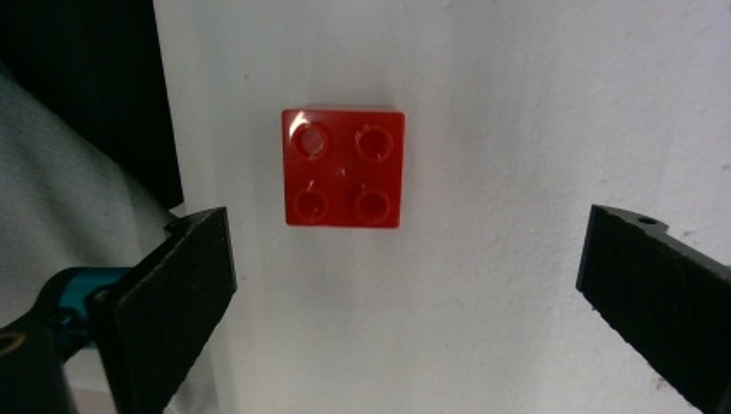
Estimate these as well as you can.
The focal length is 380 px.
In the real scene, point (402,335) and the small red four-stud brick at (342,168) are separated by 9.1 cm, point to point.
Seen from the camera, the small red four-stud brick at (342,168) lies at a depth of 9.8 cm.
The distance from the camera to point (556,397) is 16.9 cm.
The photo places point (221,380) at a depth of 16.2 cm.
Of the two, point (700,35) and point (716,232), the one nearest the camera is point (700,35).
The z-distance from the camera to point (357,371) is 16.2 cm.
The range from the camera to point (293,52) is 12.7 cm.
